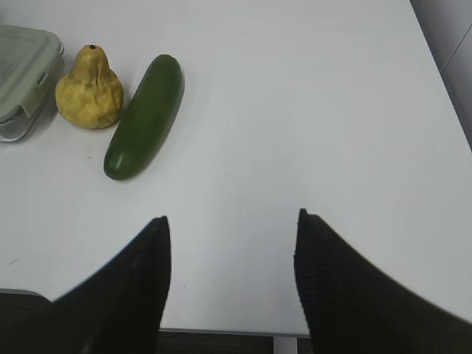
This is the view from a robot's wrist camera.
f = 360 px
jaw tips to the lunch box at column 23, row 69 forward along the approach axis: 29.5 cm
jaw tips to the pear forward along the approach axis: 27.7 cm
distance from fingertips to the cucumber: 29.0 cm
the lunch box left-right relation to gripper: left
